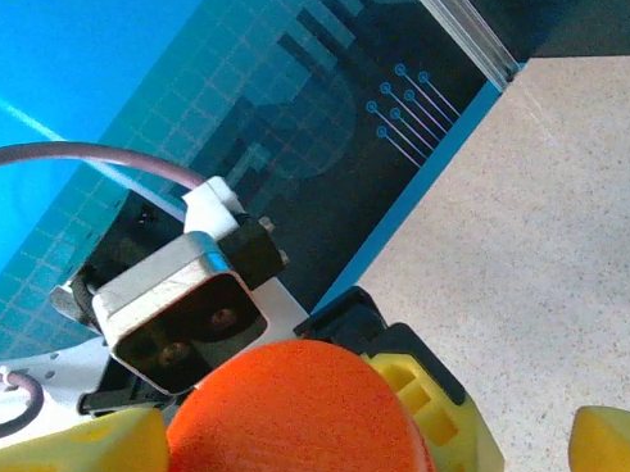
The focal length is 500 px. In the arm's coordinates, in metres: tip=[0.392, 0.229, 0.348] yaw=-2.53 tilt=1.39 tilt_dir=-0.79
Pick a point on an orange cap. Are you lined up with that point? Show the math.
Orange cap: pixel (297, 449)
Where the gripper would land if it went straight down: (367, 432)
Gap right in the image ~ -0.008 m
Gap up in the image ~ -0.004 m
Image right, in the arm's axes = (cos(yaw), sin(yaw)) = (cos(-2.53), sin(-2.53)) = (-0.819, -0.574)
Image up, in the arm's axes = (-sin(yaw), cos(yaw)) = (0.574, -0.819)
Move = gap right * image right + gap up * image up = -0.008 * (-0.819, -0.574) + (-0.004) * (0.574, -0.819) = (0.004, 0.008) m
Goal = tip + move = (0.392, 0.229) + (0.004, 0.008) = (0.396, 0.237) m
Length of the move = sqrt(0.004**2 + 0.008**2) = 0.009 m
Lined up (within 0.02 m)? 0.009 < 0.02, so yes
